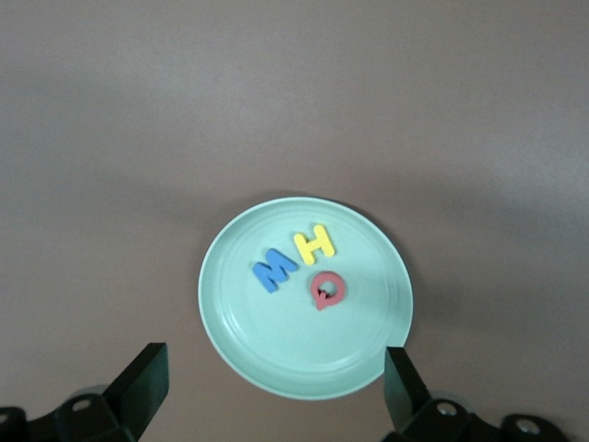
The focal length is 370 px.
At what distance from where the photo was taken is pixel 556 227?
314 mm

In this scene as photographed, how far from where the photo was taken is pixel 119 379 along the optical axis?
0.12 metres

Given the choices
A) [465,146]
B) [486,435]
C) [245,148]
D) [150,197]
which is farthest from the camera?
[150,197]

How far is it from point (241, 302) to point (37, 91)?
288mm

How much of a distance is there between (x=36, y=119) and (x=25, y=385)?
31.7cm

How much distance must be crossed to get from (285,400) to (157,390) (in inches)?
11.38

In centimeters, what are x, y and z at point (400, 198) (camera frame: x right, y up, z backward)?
(9.5, 2.0, -33.0)

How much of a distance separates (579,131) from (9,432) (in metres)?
0.39

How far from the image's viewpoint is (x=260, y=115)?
335 millimetres

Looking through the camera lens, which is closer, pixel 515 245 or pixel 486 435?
pixel 486 435

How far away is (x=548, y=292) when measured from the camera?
0.33 metres

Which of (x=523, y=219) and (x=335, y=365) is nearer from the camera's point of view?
(x=523, y=219)

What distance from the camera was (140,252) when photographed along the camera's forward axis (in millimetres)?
383

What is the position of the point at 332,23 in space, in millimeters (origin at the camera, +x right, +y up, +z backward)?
(32, 166, -309)

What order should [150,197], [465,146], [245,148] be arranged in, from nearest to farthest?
[465,146] → [245,148] → [150,197]

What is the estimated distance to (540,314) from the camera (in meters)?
0.33

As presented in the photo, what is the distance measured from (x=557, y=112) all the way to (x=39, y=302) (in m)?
0.55

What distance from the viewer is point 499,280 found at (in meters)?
0.33

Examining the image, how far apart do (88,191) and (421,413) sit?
0.38 metres

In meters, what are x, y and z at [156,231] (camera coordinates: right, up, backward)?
(-0.140, -0.011, -0.375)

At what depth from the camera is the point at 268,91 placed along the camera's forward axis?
329 mm

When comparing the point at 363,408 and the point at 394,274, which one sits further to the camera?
the point at 363,408

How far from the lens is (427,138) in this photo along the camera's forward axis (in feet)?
1.04
